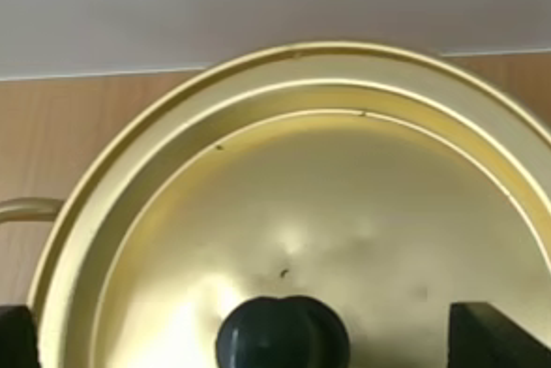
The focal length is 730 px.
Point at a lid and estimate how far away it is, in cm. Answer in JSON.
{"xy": [321, 184], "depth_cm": 20.2}
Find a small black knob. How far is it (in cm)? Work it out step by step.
Pixel: (280, 348)
Opposite edges: (216, 352), (349, 352)
Size in pixels = 349 - 216 = 133 px
Actual size ≈ 3.3 cm
Distance from the camera = focal length × actual size / size in pixels = 730 × 3.3 / 133 = 18.1 cm
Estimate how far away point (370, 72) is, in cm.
20.1
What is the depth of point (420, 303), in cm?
18.4
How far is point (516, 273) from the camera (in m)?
0.182
